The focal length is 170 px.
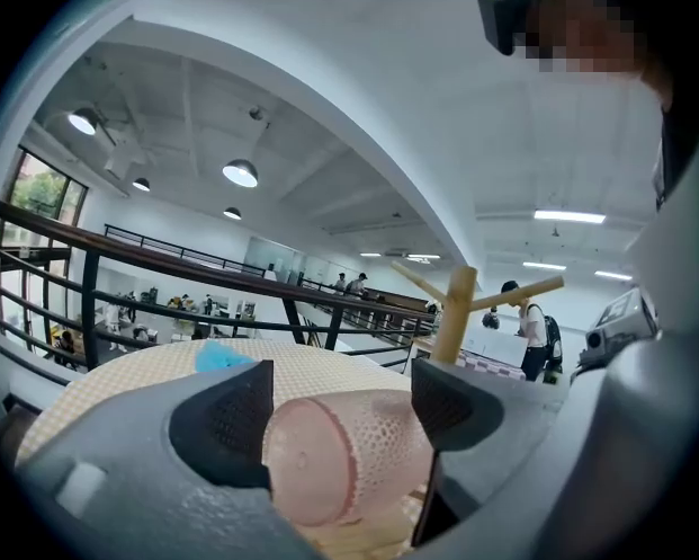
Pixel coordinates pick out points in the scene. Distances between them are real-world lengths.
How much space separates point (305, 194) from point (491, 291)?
22.472ft

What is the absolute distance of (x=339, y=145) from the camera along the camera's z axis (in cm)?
278.7

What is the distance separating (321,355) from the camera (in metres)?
0.687

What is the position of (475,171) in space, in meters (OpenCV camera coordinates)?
(2.313, -1.976, 2.383)

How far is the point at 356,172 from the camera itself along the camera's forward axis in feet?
11.414

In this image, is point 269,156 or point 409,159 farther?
point 269,156

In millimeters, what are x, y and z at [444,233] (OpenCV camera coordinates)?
(1368, -667, 2236)

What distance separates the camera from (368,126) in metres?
1.023

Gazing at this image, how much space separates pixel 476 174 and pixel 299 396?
3925 millimetres

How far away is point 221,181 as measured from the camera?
166.11 inches

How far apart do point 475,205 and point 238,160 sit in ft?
15.321

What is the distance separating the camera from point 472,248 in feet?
11.078

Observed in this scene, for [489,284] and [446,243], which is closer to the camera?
[446,243]

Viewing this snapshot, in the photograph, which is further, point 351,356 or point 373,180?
point 373,180

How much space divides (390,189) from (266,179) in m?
3.559

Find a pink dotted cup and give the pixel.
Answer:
(341, 460)

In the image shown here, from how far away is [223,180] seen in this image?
419.1cm

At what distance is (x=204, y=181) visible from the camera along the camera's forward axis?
12.812 feet
